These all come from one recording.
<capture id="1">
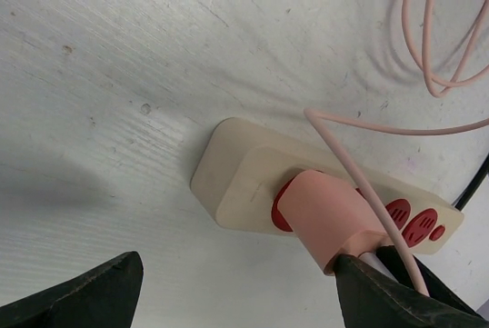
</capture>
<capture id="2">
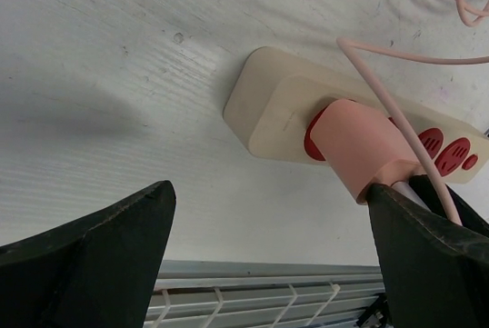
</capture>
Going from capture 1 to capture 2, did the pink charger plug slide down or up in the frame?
up
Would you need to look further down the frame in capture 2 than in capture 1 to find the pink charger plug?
no
